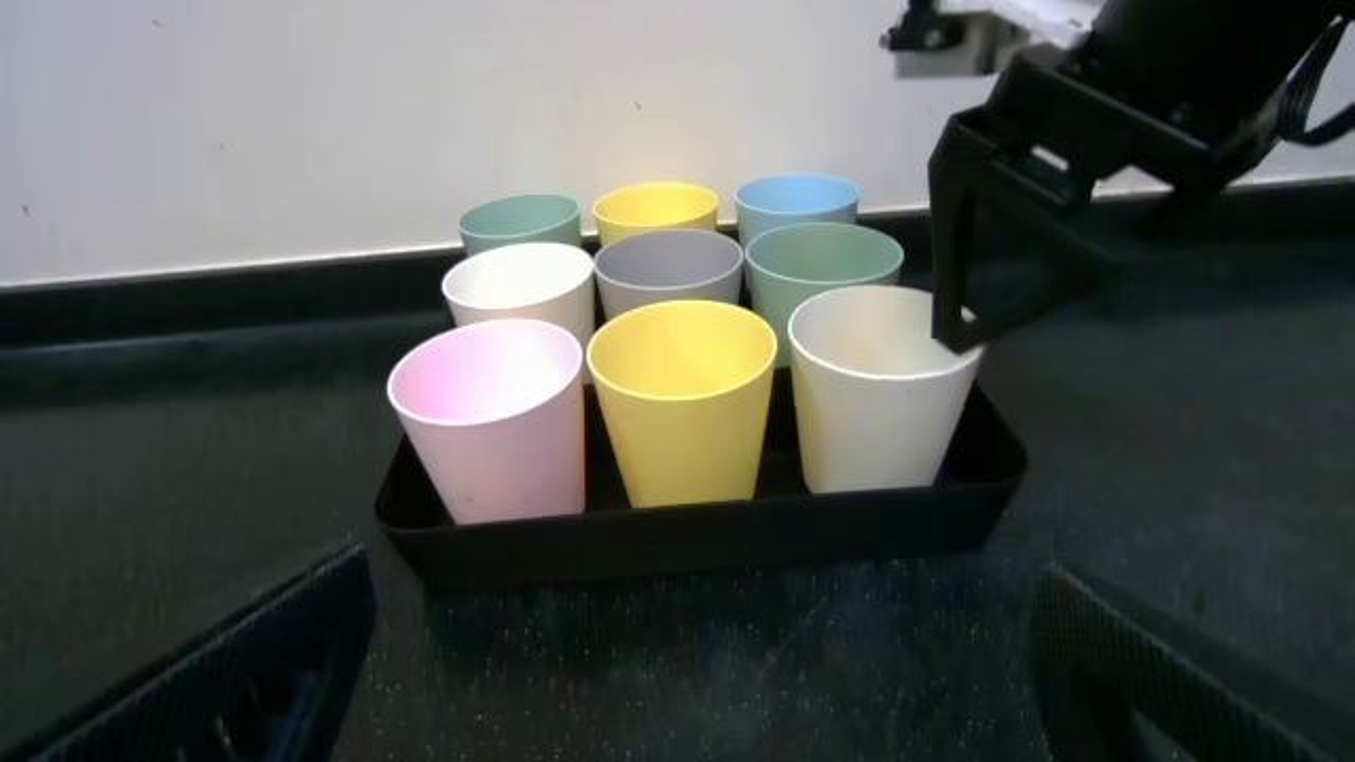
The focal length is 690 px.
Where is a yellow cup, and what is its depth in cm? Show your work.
Location: (684, 352)
Edge pixels: (677, 301), (694, 503)
Size in the image = sqrt((694 - 677)^2 + (503 - 301)^2) = 203 px
Actual size: about 8.7 cm
Distance = focal length * actual size / size in the image = 690 * 8.7 / 203 = 29.6 cm
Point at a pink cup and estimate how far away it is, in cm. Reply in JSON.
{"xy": [488, 384], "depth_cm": 30.1}
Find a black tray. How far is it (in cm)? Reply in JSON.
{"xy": [784, 528], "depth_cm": 27.2}
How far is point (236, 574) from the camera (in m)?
0.31
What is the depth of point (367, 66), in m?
0.42
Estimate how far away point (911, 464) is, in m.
0.27
